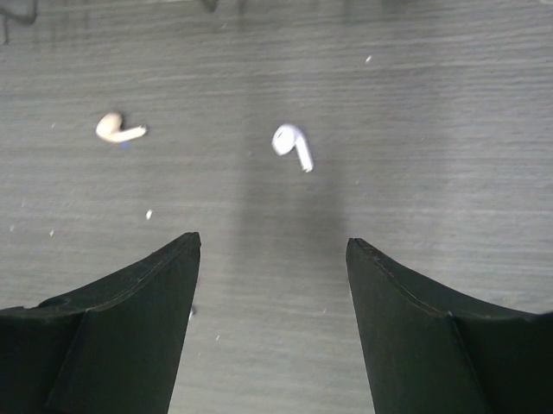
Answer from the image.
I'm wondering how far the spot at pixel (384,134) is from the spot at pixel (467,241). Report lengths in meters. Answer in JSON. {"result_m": 0.079}
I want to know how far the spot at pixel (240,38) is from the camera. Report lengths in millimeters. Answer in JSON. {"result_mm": 210}
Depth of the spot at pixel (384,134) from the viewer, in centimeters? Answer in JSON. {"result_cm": 20.0}
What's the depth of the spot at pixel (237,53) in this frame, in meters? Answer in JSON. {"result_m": 0.211}
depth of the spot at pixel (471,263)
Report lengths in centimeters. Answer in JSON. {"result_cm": 19.8}
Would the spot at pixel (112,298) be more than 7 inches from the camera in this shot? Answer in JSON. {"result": false}
